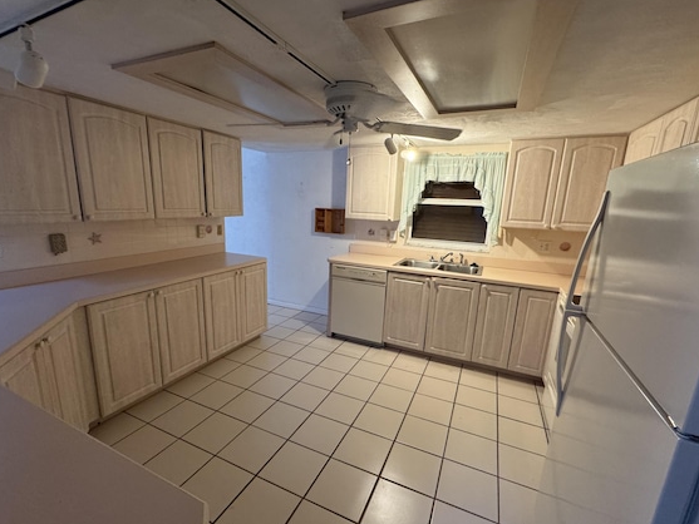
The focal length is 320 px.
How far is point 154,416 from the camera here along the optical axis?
7.00 ft

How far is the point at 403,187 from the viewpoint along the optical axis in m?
3.55

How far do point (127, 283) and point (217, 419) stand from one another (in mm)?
1114

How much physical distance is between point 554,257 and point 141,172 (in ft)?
12.0

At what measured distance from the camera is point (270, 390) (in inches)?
98.2

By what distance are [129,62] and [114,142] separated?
942 mm

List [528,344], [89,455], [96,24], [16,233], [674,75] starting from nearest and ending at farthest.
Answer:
[89,455] < [96,24] < [674,75] < [16,233] < [528,344]

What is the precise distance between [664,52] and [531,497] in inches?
83.6

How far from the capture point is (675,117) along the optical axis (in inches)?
74.1

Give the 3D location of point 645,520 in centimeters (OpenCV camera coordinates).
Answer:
(62, 54, 66)

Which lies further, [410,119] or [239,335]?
[239,335]

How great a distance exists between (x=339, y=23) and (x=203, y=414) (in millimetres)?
2383

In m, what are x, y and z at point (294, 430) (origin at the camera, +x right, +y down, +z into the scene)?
(-0.37, 1.12, 2.06)

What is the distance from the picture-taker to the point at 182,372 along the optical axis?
250 centimetres

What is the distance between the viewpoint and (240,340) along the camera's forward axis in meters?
3.09

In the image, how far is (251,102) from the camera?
82.4 inches

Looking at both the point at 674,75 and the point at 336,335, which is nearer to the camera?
the point at 674,75

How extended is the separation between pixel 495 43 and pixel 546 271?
2.42 m

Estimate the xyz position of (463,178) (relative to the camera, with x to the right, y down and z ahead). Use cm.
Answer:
(116, -84, 329)

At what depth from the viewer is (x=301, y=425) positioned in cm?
211

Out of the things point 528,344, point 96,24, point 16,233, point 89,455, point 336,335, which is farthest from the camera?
point 336,335

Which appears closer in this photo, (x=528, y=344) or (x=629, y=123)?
(x=629, y=123)

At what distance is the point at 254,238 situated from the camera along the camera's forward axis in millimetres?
4642
